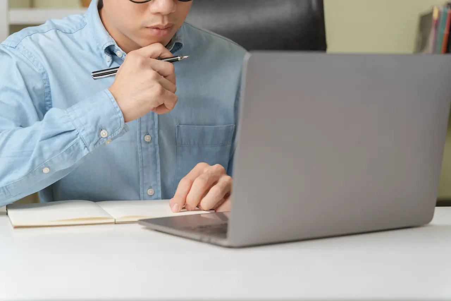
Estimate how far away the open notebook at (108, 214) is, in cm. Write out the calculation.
Endpoints: (10, 219), (210, 211)
Physical size: about 35.0 cm
Size in pixels = sqrt((210 - 10)^2 + (219 - 211)^2) = 200 px
Focal length: about 1160 px
Depth = focal length * physical size / size in pixels = 1160 * 35.0 / 200 = 203.0 cm
